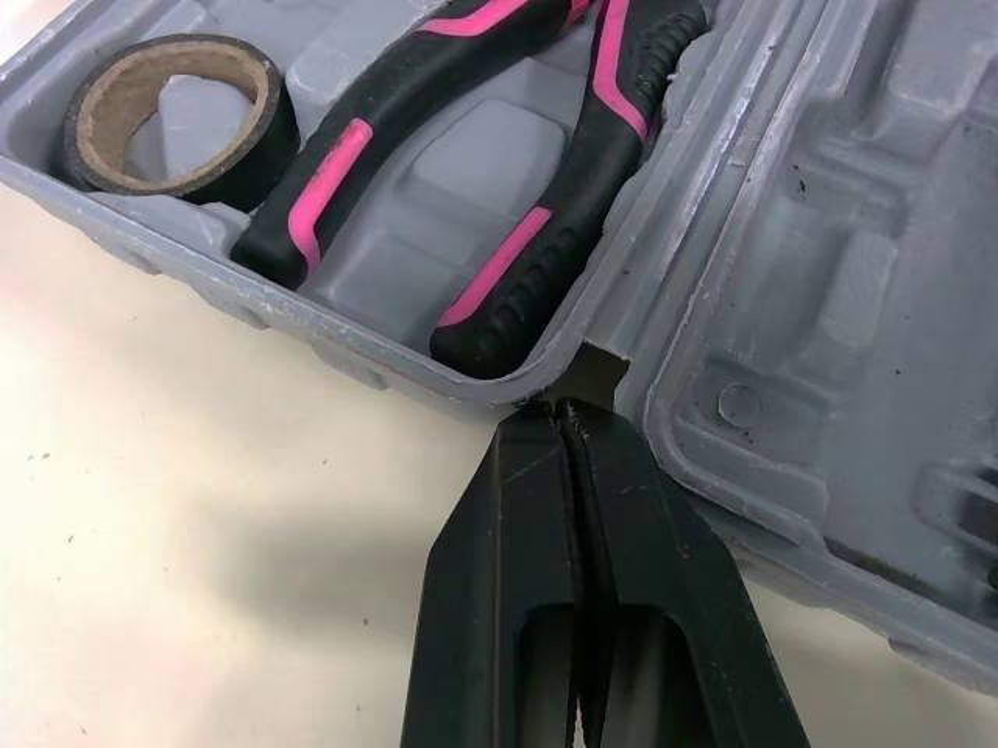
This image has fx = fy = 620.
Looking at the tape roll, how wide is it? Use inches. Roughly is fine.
Roughly 2 inches.
